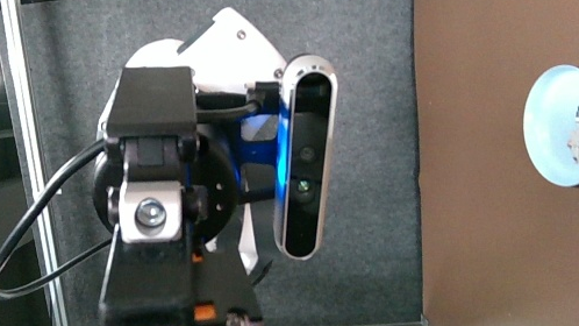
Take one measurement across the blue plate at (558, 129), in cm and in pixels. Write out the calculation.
True size ≈ 18.5 cm
Edge pixels: (560, 65), (560, 185)
Size in the image = 185 - 65 = 120 px
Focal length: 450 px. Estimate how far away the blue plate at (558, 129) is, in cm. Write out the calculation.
Distance from the camera = focal length · true size / size in the image = 450 · 18.5 / 120 = 69.4 cm
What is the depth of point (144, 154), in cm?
11.6
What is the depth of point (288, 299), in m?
1.507
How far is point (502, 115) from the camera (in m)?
0.883
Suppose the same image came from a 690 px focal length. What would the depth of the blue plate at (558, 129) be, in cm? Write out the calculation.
Distance from the camera = focal length · true size / size in the image = 690 · 18.5 / 120 = 106.4 cm
